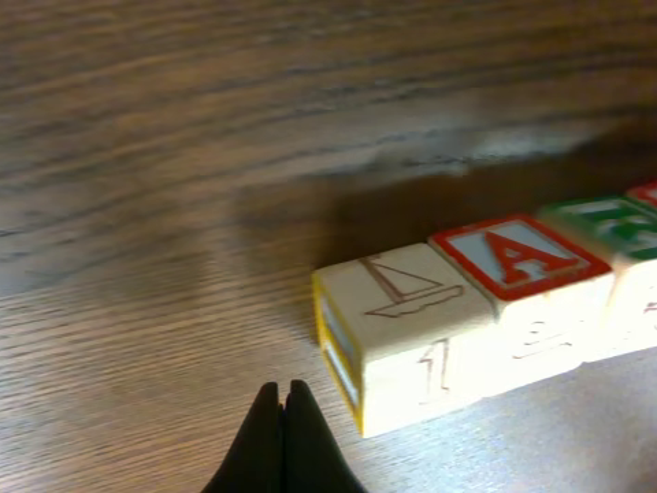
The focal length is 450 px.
Query: So how far away from us is pixel <366, 375> in this picture (inches)?
Result: 3.6
Query: Where along the depth axis is pixel <623, 34>, counting from the camera (inches)?
Result: 4.3
Query: Nearer to camera: pixel <620, 374>, or pixel <626, 32>?
Result: pixel <626, 32>
Query: Between pixel <623, 34> and pixel <557, 107>, what's the distance (inches)?
Result: 0.8
Query: I'd like the distance from the camera to pixel <299, 275>. Give it in inches.
Result: 4.4
Query: Say the depth of pixel <557, 107>. Give it in inches.
Result: 4.4
Query: Distance between pixel <299, 275> and pixel <626, 32> please
Give it in inches.
Result: 3.7
Query: how far is pixel <620, 374> from pixel <366, 375> in real life
Give it in inches.
Result: 6.1
